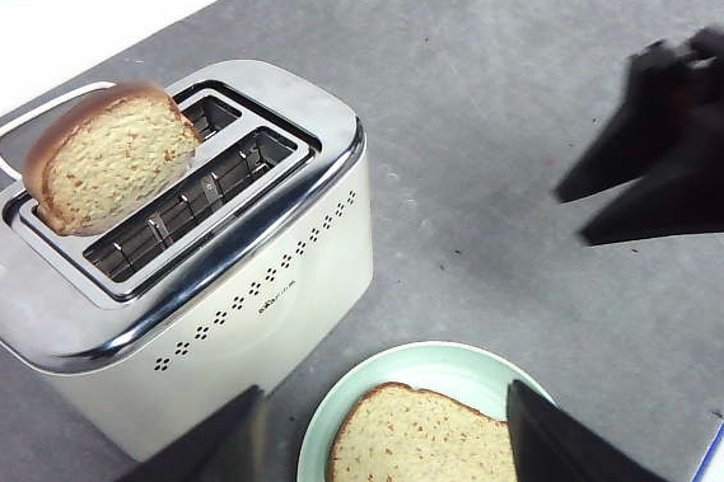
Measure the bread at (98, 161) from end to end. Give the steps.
True size: about 10.0 cm
Edges: (38, 207), (175, 104)
Size in pixels = sqrt((175 - 38)^2 + (207 - 104)^2) = 171 px
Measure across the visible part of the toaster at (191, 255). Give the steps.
True size: about 22.9 cm
Edges: (20, 361), (364, 149)
Size in pixels = sqrt((364 - 20)^2 + (361 - 149)^2) = 404 px
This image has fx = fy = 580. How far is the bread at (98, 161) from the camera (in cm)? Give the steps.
Depth = focal length * true size / size in pixels = 580 * 10.0 / 171 = 33.9 cm
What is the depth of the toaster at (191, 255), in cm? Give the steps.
Depth = focal length * true size / size in pixels = 580 * 22.9 / 404 = 32.9 cm
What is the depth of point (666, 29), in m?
0.774
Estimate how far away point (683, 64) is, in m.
0.290
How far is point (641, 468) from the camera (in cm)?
8.5
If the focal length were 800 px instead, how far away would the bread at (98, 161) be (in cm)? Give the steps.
Depth = focal length * true size / size in pixels = 800 * 10.0 / 171 = 46.8 cm
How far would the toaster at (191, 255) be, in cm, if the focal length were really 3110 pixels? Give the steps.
Depth = focal length * true size / size in pixels = 3110 * 22.9 / 404 = 176.3 cm
